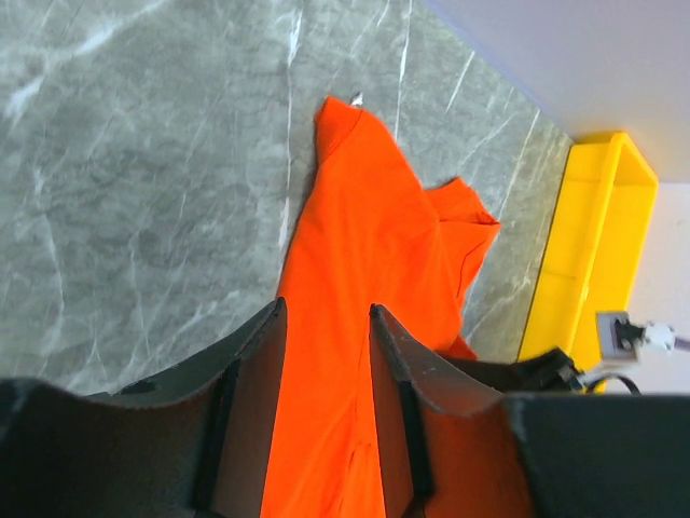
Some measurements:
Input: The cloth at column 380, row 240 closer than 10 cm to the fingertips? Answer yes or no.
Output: no
